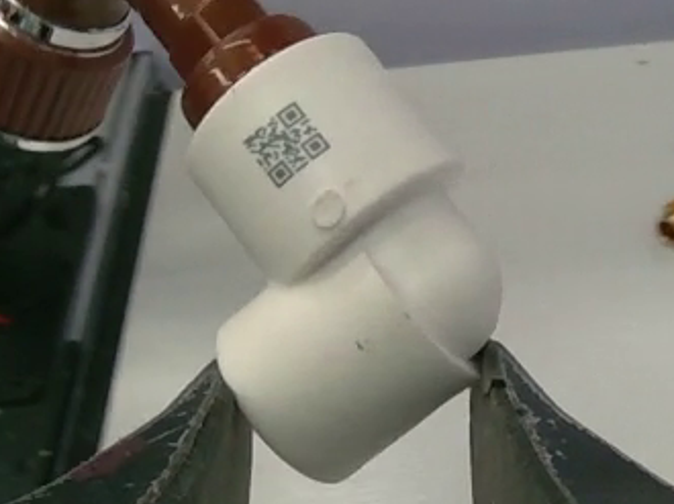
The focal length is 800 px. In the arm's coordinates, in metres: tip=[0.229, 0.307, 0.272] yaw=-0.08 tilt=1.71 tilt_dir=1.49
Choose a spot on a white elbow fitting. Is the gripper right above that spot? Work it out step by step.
White elbow fitting: at (374, 315)
Where the gripper would land: (369, 364)
Offset right in the picture ≈ 0.002 m
Offset up in the picture ≈ -0.011 m (measured parallel to the ground, though from here the point appears above the landing spot)
Picture right, in the arm's axes = (cos(yaw), sin(yaw)) = (cos(-0.08), sin(-0.08)) = (0.997, -0.080)
Picture up, in the arm's axes = (-sin(yaw), cos(yaw)) = (0.080, 0.997)
Move = offset right × picture right + offset up × picture up = 0.002 × (0.997, -0.080) + (-0.011) × (0.080, 0.997) = (0.001, -0.011) m
Target = tip + move = (0.229, 0.307) + (0.001, -0.011) = (0.230, 0.296) m
Length of the move = √(0.001² + (-0.011)²) = 0.011 m
Lined up (within 0.02 m)? 0.011 < 0.02, so yes
